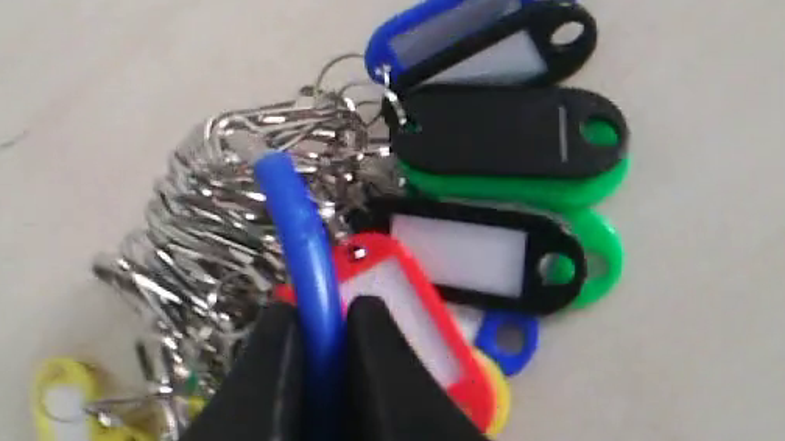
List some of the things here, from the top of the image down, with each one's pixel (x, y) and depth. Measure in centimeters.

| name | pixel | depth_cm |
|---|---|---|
| black key tag | [539, 42] | 15.4 |
| green key tag | [559, 148] | 14.4 |
| green key tag | [601, 245] | 15.2 |
| black key tag | [483, 256] | 15.3 |
| red key tag | [373, 264] | 14.9 |
| yellow key tag | [492, 374] | 15.3 |

